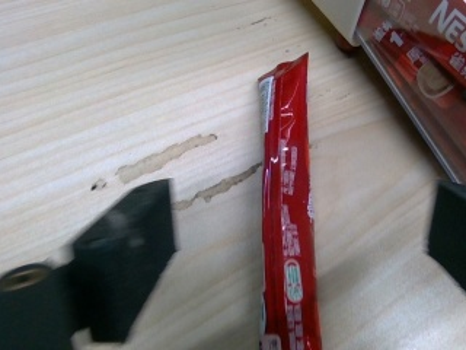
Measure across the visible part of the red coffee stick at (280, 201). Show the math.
Real size ≈ 1.9 cm
Endpoints: (263, 202), (311, 201)
Apparent size = √((311 - 263)² + (202 - 201)²) = 48 px
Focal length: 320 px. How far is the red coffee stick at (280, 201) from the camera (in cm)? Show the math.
Distance = focal length × real size / apparent size = 320 × 1.9 / 48 = 12.7 cm
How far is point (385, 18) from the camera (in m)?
0.13
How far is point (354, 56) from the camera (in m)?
0.17
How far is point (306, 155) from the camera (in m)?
0.13
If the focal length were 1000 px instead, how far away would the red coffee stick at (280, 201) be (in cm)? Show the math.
Distance = focal length × real size / apparent size = 1000 × 1.9 / 48 = 39.6 cm
